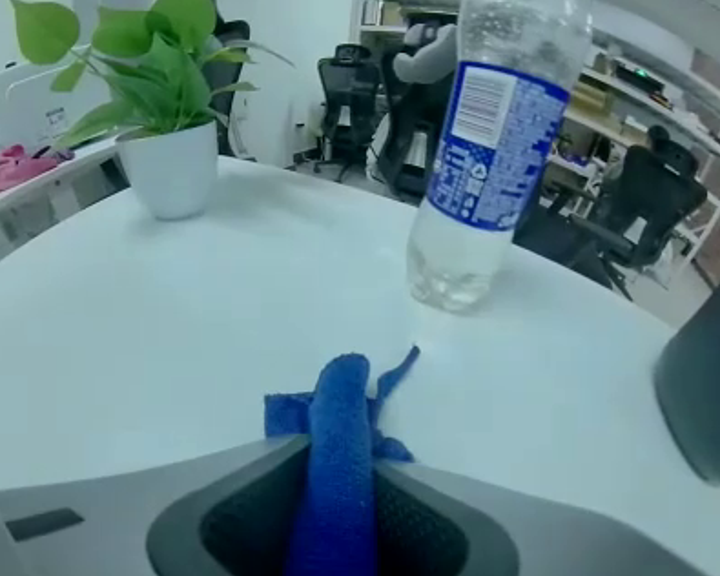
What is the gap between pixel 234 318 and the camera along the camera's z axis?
6.33 inches

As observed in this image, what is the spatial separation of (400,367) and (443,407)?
0.032 m

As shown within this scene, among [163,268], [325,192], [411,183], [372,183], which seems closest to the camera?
[163,268]

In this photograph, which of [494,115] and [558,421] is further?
[558,421]

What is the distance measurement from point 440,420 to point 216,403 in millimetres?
113

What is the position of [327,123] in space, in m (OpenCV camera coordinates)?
(-0.276, -1.468, 2.264)

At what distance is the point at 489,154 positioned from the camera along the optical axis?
120 mm

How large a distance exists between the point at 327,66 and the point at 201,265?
2.545 metres

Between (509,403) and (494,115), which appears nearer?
(494,115)

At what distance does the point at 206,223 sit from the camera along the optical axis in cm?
24.2

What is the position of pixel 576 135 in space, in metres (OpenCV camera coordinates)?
(2.280, -1.631, 2.327)

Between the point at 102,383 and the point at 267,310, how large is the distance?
0.352 ft

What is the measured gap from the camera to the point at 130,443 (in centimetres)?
9.3

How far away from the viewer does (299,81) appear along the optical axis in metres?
2.192

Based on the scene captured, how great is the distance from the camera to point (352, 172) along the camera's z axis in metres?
2.729

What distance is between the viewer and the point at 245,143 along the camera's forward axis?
76.86 inches

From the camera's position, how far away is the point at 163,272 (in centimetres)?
18.4

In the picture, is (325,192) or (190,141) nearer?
(190,141)

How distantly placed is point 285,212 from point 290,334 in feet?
0.522

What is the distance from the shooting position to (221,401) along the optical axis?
12.0cm

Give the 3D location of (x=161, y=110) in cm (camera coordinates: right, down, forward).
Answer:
(-16.7, -15.7, 18.4)

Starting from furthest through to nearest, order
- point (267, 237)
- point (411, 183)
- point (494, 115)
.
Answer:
point (411, 183) → point (267, 237) → point (494, 115)

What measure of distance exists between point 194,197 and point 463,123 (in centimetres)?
23.7
